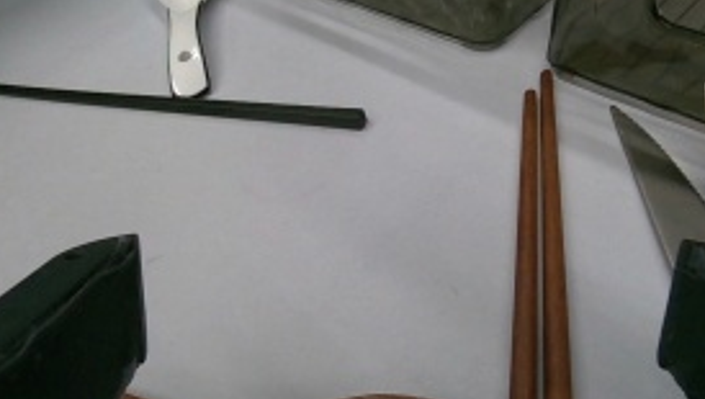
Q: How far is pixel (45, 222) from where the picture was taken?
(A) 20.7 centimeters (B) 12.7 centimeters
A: A
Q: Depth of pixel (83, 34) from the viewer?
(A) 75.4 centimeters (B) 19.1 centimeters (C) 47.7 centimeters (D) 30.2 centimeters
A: D
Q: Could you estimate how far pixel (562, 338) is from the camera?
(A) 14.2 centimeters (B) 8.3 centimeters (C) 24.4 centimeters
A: A
